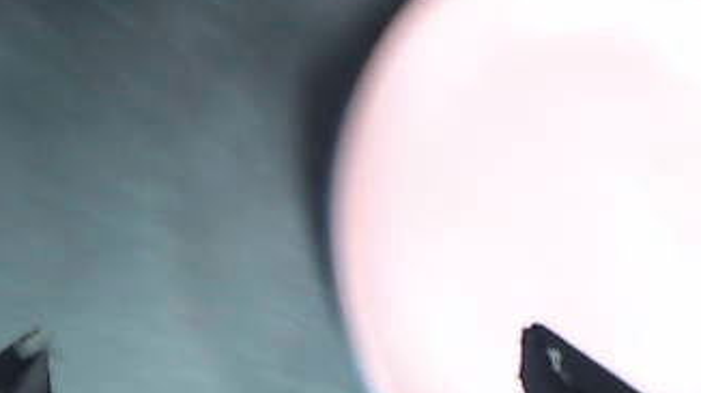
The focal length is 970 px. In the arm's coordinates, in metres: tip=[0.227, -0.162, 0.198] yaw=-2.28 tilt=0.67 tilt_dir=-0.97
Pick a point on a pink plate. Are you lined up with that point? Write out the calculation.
Pink plate: pixel (637, 222)
Where the gripper would land if lowered straight down: (174, 390)
Gap right in the image ≈ 0.152 m
Gap up in the image ≈ 0.053 m
Image right, in the arm's axes = (cos(yaw), sin(yaw)) = (cos(-2.28), sin(-2.28)) = (-0.651, -0.759)
Image up, in the arm's axes = (-sin(yaw), cos(yaw)) = (0.759, -0.651)
Move = gap right · image right + gap up · image up = 0.152 · (-0.651, -0.759) + 0.053 · (0.759, -0.651) = (-0.059, -0.150) m
New position = tip + move = (0.227, -0.162) + (-0.059, -0.150) = (0.168, -0.312) m
Length of the move = √((-0.059)² + (-0.150)²) = 0.161 m
Lined up (within 0.02 m)? 0.161 ≥ 0.02, so no
